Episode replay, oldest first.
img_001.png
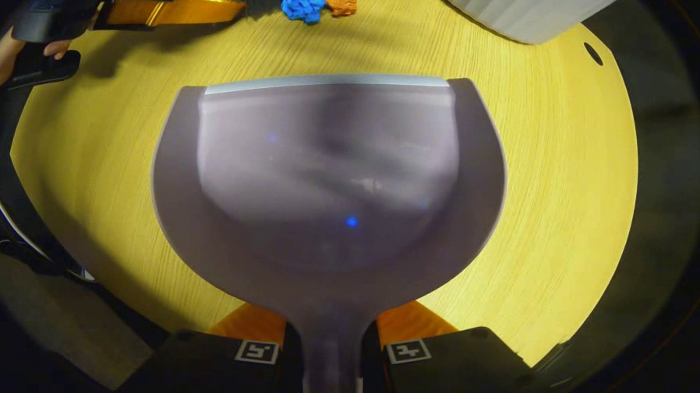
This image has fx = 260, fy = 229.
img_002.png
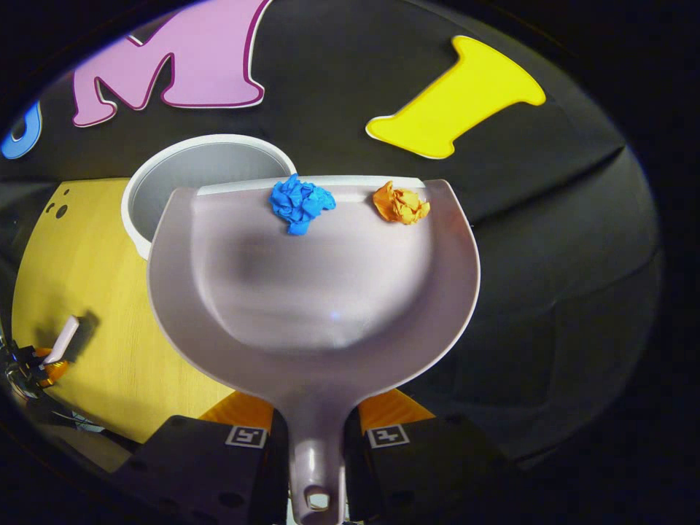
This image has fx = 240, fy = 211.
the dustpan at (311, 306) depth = 14.7 centimeters
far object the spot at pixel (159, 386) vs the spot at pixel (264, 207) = the spot at pixel (159, 386)
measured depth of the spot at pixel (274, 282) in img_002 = 14.8 centimeters
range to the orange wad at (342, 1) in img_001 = 16.2 centimeters
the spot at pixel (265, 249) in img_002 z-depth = 15.2 centimeters
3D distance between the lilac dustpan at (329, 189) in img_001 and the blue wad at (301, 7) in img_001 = 19.2 centimeters
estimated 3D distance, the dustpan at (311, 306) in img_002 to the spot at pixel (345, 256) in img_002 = 4.4 centimeters
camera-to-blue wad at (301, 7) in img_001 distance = 16.2 centimeters
